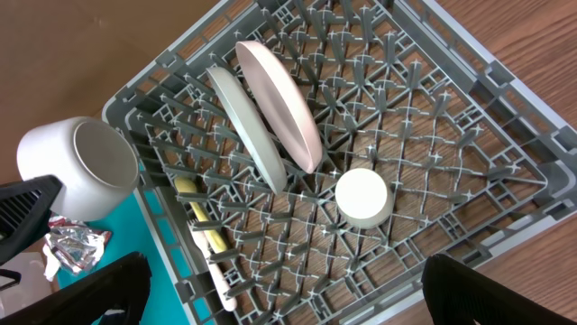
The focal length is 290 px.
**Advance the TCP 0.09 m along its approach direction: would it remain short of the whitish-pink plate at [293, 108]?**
yep

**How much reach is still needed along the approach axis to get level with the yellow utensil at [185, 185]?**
~0.363 m

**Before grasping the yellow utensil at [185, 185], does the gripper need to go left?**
yep

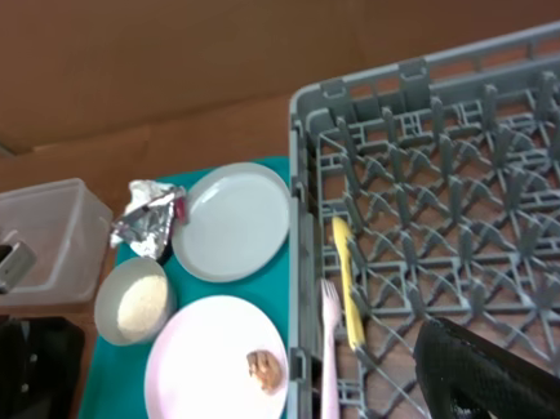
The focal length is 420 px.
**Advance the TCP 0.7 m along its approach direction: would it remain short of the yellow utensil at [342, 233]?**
nope

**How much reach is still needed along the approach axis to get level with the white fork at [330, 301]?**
~0.293 m

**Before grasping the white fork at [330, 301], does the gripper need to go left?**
nope

